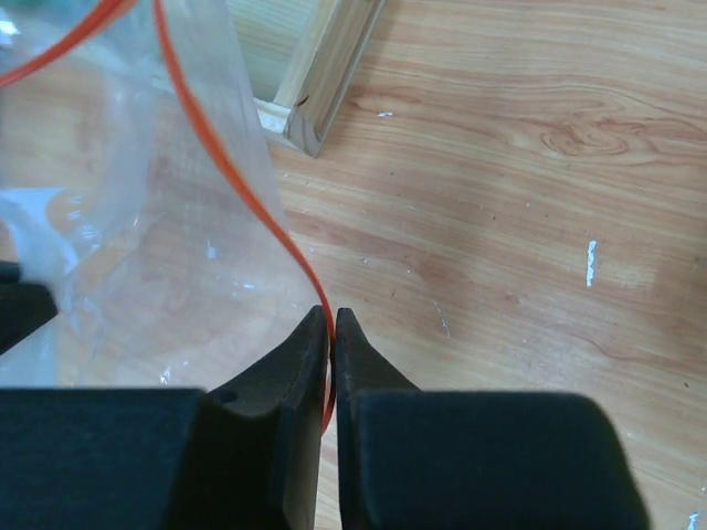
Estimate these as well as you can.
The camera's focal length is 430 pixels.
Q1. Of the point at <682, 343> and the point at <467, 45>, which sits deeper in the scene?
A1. the point at <467, 45>

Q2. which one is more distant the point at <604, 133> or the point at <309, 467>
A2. the point at <604, 133>

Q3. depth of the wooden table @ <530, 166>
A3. about 25.7 centimeters

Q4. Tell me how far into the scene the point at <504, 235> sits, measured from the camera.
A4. about 25.9 centimeters

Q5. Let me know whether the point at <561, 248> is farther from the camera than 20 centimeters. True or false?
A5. true

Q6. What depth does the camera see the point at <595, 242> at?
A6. about 24.4 centimeters

